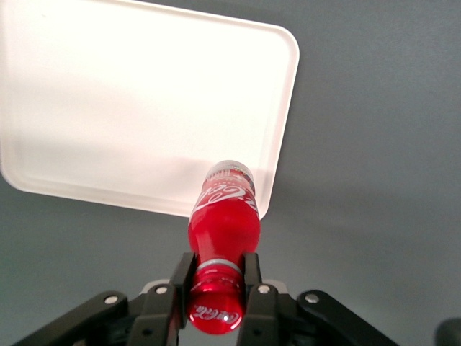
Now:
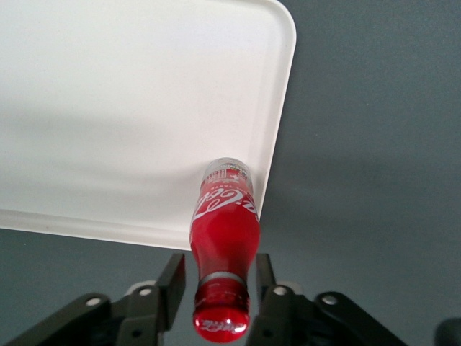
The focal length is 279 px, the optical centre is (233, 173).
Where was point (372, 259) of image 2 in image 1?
[363, 235]
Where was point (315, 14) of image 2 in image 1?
[312, 38]
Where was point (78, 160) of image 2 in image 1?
[131, 146]
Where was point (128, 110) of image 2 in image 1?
[172, 108]
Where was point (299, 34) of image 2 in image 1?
[301, 52]
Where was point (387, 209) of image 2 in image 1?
[374, 191]
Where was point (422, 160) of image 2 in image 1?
[401, 151]
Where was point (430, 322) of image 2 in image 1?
[417, 296]
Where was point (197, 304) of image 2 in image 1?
moved
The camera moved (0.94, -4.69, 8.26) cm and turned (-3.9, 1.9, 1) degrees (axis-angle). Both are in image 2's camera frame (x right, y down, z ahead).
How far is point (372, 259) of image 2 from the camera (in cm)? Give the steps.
Same point in image 1: (363, 235)
Lens distortion: small
With the camera's turn undone = (363, 235) rotated by (3.9, -1.9, -1) degrees = (351, 212)
Disparity in y = 212 - 259 = -47 px
Pixels from centre = 212 - 173 = 39 px
Depth = (focal length * move down - pixels from centre * move ahead) / disparity = (279 * (-4.69) - 39 * 8.26) / (-47) = (-1308.51 - 322.14) / (-47) = -1630.65 / (-47) = 34.7 cm
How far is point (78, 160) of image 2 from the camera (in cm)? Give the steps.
Same point in image 1: (131, 146)
Lens distortion: small
With the camera's turn undone = (131, 146) rotated by (3.9, -1.9, -1) degrees = (119, 128)
Disparity in x = 119 - 78 = 41 px
Pixels from centre = 119 - 233 = -114 px
Depth = (focal length * move right - pixels from centre * move ahead) / disparity = (279 * 0.94 - (-114) * 8.26) / 41 = (262.26 - (-941.64)) / 41 = 1203.9 / 41 = 29.4 cm
